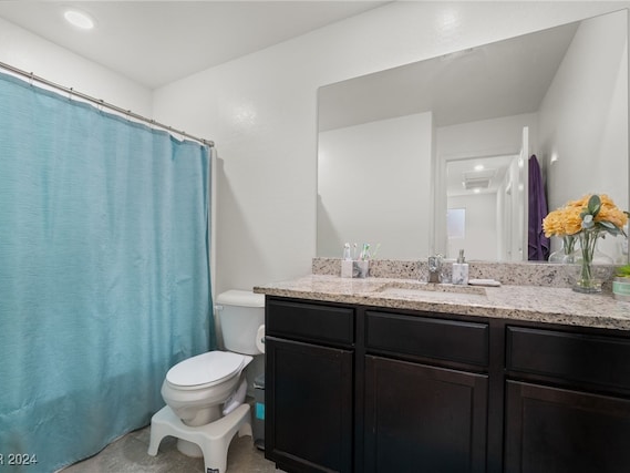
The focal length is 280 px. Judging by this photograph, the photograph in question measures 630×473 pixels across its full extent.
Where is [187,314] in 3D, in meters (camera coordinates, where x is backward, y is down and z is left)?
(-1.91, 0.52, 0.84)

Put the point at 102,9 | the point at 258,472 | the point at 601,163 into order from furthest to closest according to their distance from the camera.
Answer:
the point at 102,9 → the point at 258,472 → the point at 601,163

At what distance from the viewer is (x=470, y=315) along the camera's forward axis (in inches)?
35.3

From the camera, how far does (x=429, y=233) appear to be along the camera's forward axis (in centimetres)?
149

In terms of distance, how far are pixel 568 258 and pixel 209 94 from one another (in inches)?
98.6

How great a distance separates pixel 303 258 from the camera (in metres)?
1.80

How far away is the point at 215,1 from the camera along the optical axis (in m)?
1.61

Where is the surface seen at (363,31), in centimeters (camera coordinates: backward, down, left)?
(-164, -121, -29)

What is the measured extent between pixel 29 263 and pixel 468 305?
1.83m

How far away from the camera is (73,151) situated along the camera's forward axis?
57.4 inches

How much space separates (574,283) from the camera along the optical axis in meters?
1.17

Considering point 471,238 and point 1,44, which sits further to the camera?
point 1,44

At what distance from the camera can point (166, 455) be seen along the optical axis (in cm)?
150

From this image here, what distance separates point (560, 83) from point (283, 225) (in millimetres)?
1619

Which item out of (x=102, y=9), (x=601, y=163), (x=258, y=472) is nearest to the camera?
(x=601, y=163)

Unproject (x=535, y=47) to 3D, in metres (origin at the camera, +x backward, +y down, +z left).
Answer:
(-1.26, -0.90, -1.05)

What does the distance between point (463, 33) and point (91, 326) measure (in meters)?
2.43

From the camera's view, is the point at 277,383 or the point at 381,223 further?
the point at 381,223

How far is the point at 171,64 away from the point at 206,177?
936mm

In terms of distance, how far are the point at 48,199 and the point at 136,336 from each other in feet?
2.76

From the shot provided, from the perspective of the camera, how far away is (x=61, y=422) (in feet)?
4.61

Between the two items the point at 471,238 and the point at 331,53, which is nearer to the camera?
the point at 471,238

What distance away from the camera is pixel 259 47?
6.39ft
